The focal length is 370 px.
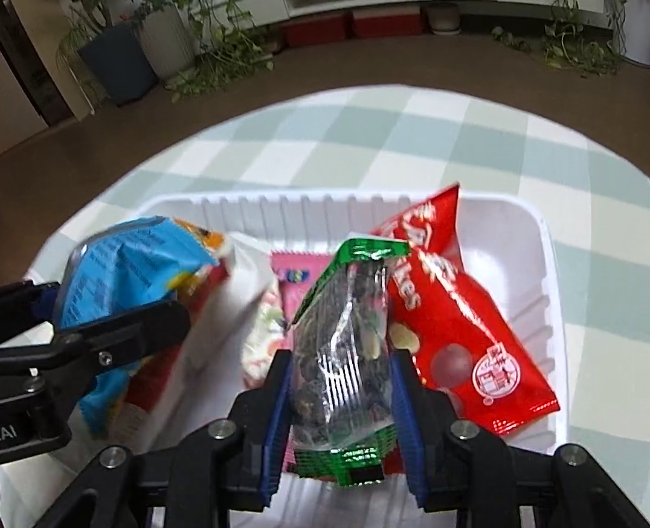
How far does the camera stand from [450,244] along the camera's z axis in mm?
160

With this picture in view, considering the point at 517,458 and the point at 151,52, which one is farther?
the point at 151,52

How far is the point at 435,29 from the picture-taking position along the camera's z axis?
1505mm

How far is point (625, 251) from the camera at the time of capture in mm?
172

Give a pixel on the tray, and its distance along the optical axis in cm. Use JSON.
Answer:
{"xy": [550, 283], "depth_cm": 14.8}

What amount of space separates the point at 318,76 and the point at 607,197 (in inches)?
61.85

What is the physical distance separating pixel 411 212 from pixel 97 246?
0.146 meters

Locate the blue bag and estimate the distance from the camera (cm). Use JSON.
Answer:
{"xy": [121, 270], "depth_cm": 14.4}

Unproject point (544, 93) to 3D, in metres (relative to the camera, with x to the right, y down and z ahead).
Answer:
(0.803, -0.632, 1.084)

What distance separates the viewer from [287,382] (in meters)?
0.098

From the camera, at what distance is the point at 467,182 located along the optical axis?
0.236m

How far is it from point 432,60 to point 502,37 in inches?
16.62

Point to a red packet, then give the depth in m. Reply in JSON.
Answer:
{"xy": [460, 330], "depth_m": 0.135}

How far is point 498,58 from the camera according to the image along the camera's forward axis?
1.299 m

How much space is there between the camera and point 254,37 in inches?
66.29

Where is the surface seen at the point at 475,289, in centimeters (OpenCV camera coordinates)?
(6.0, 1.0, 14.0)

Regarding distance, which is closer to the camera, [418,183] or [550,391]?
[550,391]

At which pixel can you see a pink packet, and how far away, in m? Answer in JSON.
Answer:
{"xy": [293, 287], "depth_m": 0.184}

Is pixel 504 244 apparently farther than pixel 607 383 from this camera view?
Yes

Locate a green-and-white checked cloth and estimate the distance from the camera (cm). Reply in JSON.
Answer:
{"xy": [641, 185], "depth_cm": 19.6}

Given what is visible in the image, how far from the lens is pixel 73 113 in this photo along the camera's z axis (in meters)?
2.258

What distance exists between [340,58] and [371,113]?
60.99 inches
